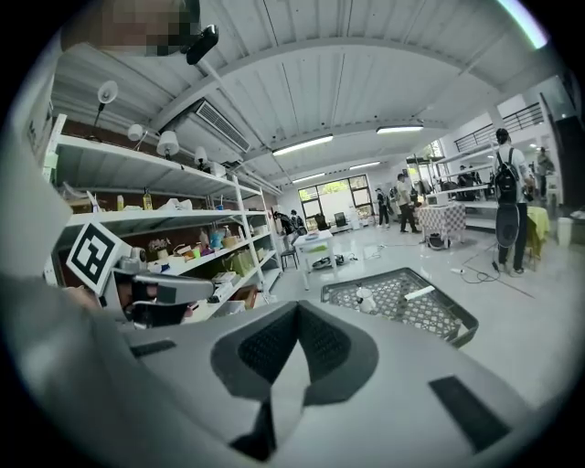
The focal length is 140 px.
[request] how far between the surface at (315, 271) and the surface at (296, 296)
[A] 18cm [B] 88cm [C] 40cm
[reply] [B]
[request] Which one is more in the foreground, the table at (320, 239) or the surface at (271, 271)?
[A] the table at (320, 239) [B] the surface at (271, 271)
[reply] [A]
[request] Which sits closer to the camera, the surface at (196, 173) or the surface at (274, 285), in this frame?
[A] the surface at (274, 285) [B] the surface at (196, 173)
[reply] [B]
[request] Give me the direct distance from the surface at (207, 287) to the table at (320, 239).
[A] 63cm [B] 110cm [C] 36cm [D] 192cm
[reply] [D]
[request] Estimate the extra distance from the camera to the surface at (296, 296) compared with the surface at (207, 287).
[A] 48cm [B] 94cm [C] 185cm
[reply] [C]
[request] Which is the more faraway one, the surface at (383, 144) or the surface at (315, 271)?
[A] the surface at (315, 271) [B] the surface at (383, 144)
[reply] [B]
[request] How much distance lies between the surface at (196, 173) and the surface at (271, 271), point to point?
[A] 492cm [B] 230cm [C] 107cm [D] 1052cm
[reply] [B]
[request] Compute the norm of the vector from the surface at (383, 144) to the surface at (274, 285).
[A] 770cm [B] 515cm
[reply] [B]
